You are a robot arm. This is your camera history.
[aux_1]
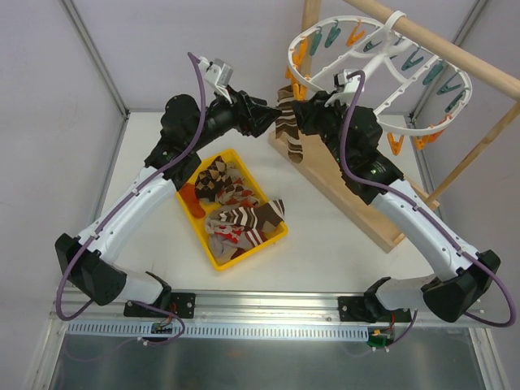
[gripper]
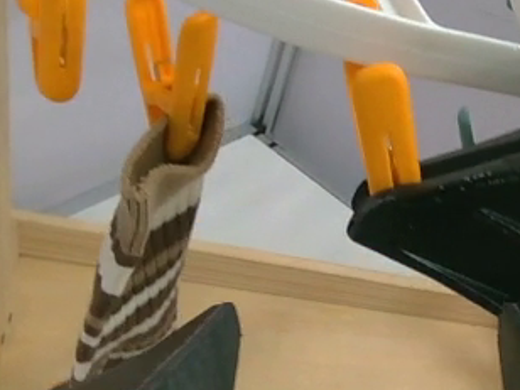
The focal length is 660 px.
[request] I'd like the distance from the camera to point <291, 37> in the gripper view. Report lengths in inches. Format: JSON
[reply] {"value_in": 7.4}
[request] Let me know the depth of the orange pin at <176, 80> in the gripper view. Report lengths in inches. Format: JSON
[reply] {"value_in": 8.8}
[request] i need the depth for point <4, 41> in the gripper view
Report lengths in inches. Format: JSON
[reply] {"value_in": 16.3}
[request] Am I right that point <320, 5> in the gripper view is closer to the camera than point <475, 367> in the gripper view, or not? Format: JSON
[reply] {"value": true}
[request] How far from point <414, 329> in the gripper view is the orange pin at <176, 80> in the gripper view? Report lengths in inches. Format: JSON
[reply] {"value_in": 22.3}
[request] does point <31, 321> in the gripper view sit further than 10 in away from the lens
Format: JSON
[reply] {"value": true}
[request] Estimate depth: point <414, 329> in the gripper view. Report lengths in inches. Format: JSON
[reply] {"value_in": 28.4}
